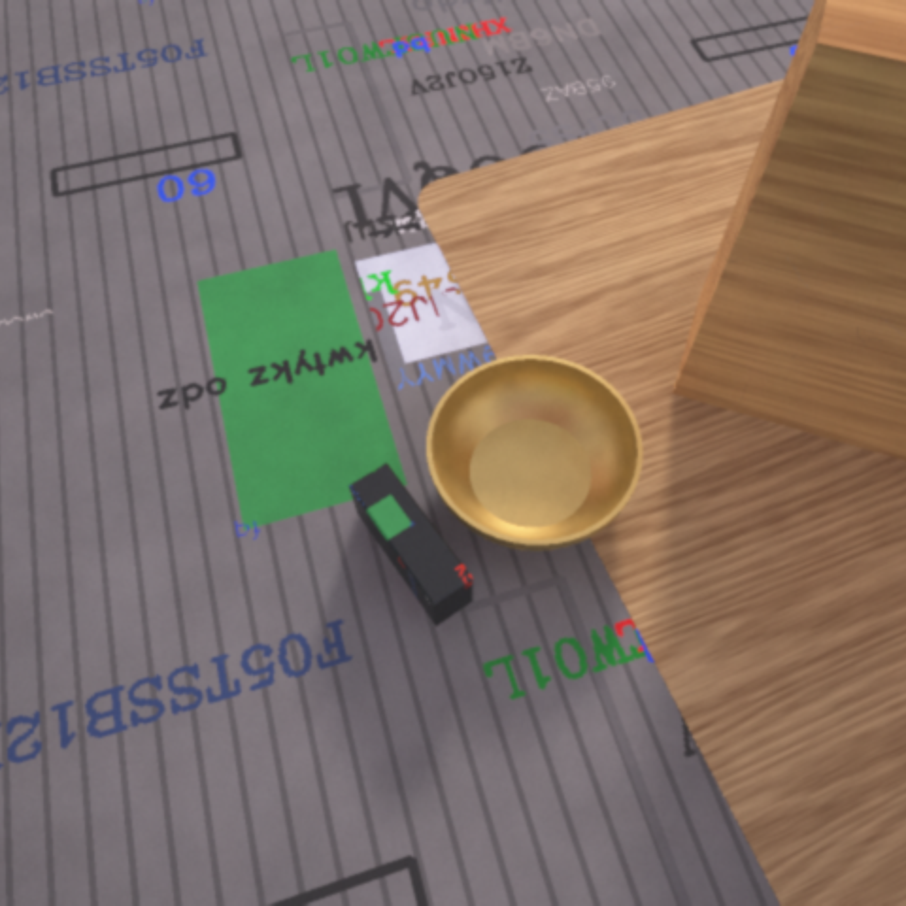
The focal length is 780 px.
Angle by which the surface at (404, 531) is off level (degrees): 0
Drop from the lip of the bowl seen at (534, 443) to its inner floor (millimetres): 24
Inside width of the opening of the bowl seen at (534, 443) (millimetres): 82
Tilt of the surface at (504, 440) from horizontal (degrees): 0
